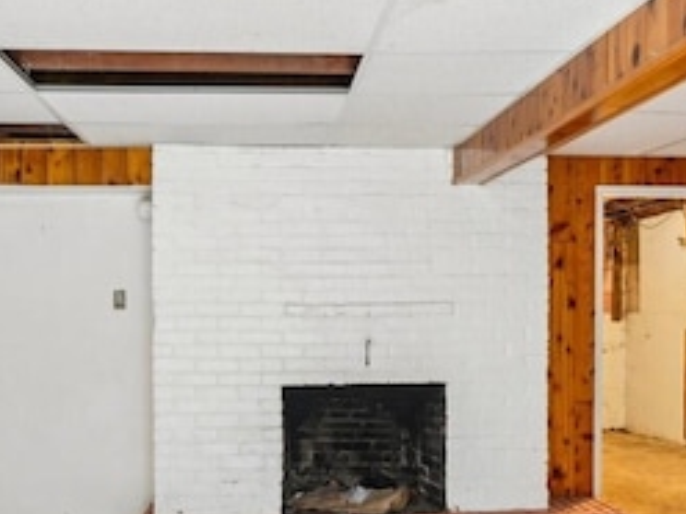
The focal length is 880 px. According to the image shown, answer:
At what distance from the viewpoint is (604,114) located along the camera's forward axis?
329 centimetres

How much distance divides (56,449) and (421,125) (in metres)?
2.86

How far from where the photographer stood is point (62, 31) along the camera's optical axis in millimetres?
2834

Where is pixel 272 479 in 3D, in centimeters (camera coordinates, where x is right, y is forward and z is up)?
(-39, 478, -123)

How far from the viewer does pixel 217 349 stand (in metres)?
4.84

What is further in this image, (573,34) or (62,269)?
(62,269)

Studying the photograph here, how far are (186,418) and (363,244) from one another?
1372mm

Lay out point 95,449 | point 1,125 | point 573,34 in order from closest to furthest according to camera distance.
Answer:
point 573,34 < point 1,125 < point 95,449

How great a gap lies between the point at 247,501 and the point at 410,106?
7.63 ft

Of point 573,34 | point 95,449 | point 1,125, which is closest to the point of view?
point 573,34

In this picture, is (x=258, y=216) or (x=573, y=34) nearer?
(x=573, y=34)

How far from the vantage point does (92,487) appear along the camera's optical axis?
16.9 feet

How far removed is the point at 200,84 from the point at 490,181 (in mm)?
1929

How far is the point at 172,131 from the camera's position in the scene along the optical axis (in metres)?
4.46

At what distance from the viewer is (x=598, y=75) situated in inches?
118

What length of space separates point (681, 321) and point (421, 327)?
461 centimetres

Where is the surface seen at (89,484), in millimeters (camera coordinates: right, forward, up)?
(-1510, 5146, -1366)

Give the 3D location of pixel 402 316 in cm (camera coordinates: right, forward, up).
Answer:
(33, 493, -34)

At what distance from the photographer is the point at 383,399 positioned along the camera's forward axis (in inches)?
195

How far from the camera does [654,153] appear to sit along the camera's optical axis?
207 inches

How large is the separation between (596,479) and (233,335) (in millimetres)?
2274

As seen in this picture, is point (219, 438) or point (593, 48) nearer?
point (593, 48)

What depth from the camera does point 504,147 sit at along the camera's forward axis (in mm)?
4016
